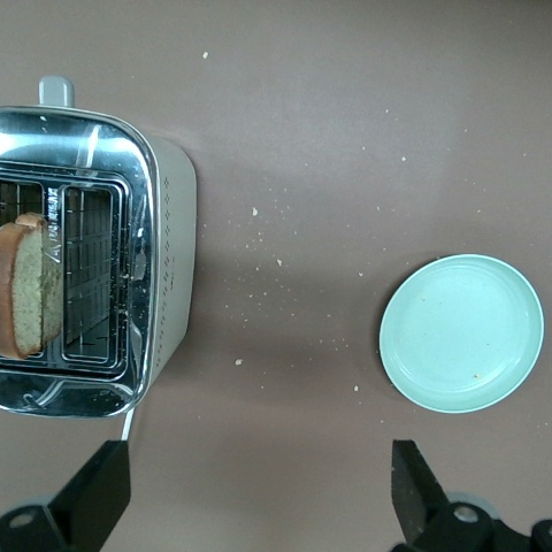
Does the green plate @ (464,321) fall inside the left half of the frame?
No.
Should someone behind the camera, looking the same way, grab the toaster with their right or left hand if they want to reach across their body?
Right.
